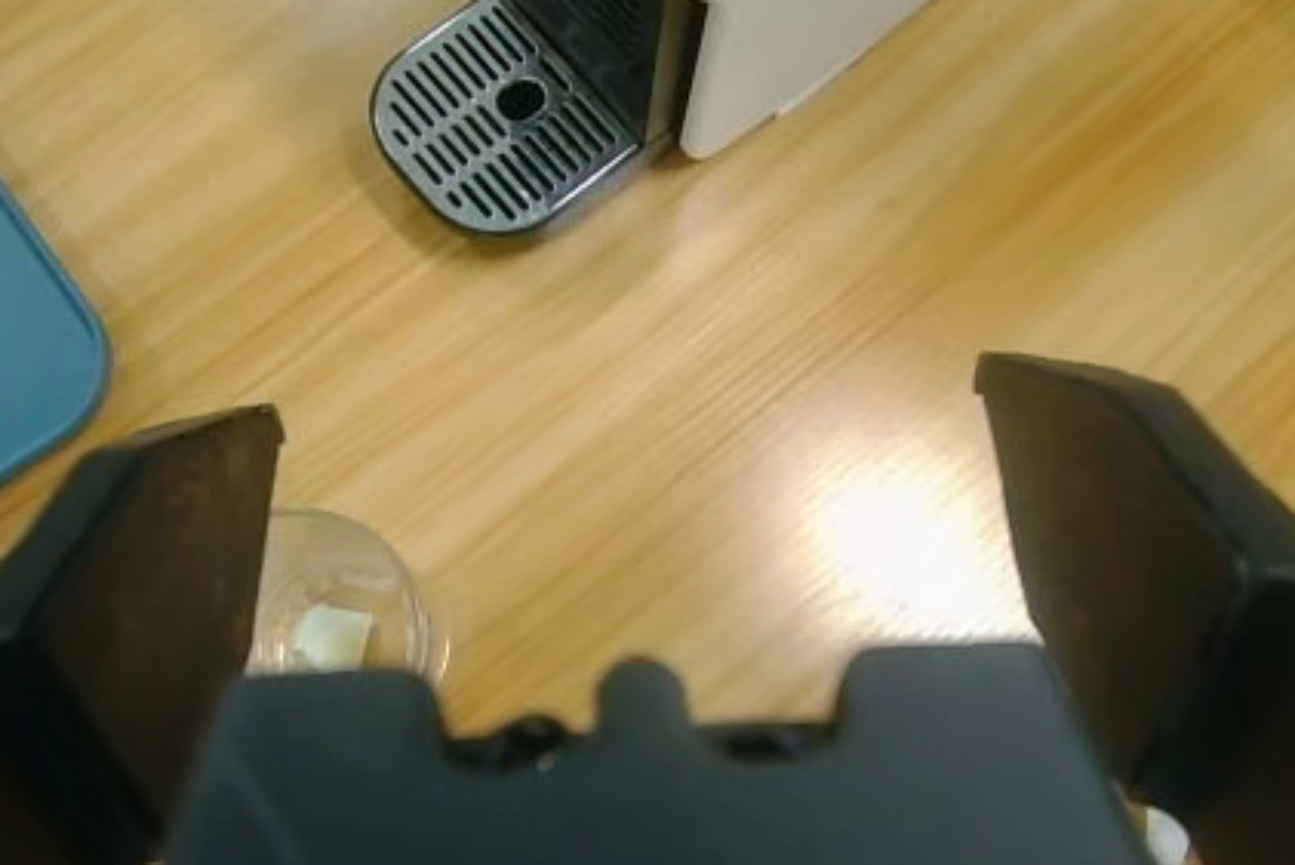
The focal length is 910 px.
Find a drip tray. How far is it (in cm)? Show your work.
Position in the image: (490, 124)
Edges: (418, 40), (562, 208)
Apparent size = sqrt((562 - 418)^2 + (208 - 40)^2) = 221 px
True size: about 8.3 cm
Distance from the camera = focal length * true size / apparent size = 910 * 8.3 / 221 = 34.2 cm
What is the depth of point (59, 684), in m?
0.07
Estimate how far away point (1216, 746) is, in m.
0.08
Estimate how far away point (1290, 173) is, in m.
0.38
